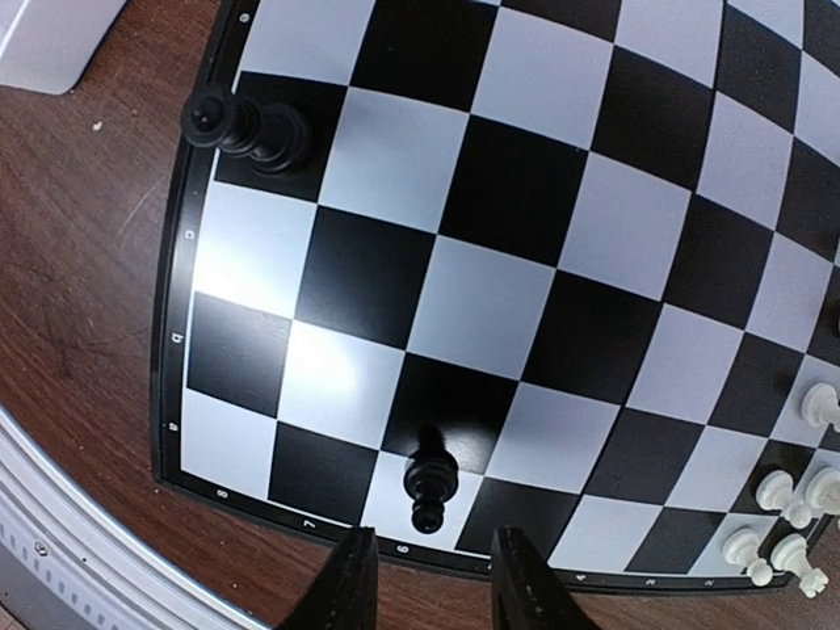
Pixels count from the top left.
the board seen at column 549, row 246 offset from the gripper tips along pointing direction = 1.7 inches
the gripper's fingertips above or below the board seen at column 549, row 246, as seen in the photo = Below
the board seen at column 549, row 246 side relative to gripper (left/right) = Right
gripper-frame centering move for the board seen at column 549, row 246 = Right: 1.1 inches and up: 2.3 inches
